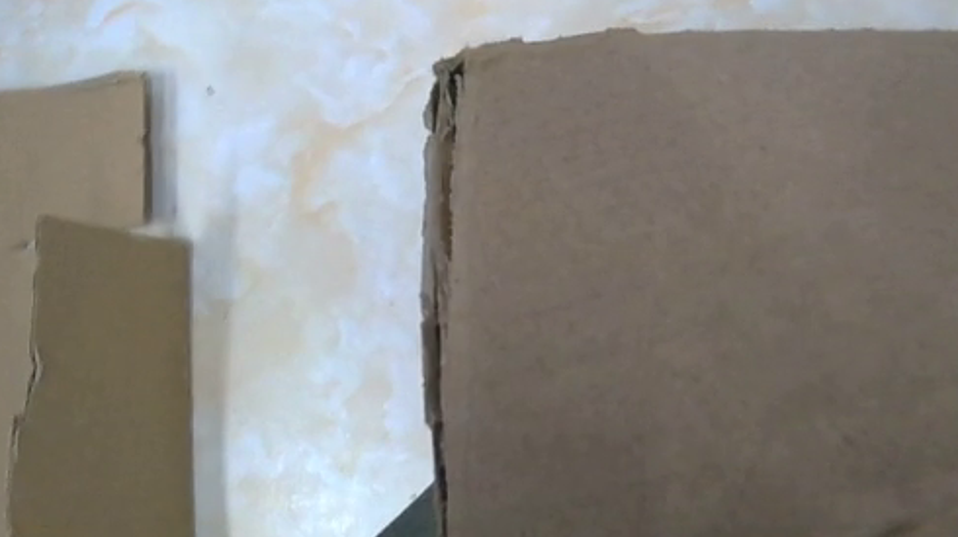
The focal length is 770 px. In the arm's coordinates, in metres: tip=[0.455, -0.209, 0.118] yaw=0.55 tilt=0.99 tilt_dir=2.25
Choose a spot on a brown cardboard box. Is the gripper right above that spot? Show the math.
Brown cardboard box: pixel (38, 332)
Where the gripper would land: (585, 429)
Error right in the picture ≈ -0.144 m
Error up in the picture ≈ 0.027 m
Picture right, in the arm's axes = (cos(yaw), sin(yaw)) = (cos(0.55), sin(0.55)) = (0.853, 0.523)
Picture up, in the arm's axes = (-sin(yaw), cos(yaw)) = (-0.523, 0.853)
Move = error right × picture right + error up × picture up = -0.144 × (0.853, 0.523) + 0.027 × (-0.523, 0.853) = (-0.137, -0.052) m
New position = tip + move = (0.455, -0.209) + (-0.137, -0.052) = (0.318, -0.261) m
Distance to move = √((-0.137)² + (-0.052)²) = 0.147 m
Lined up (within 0.02 m)? 0.147 ≥ 0.02, so no
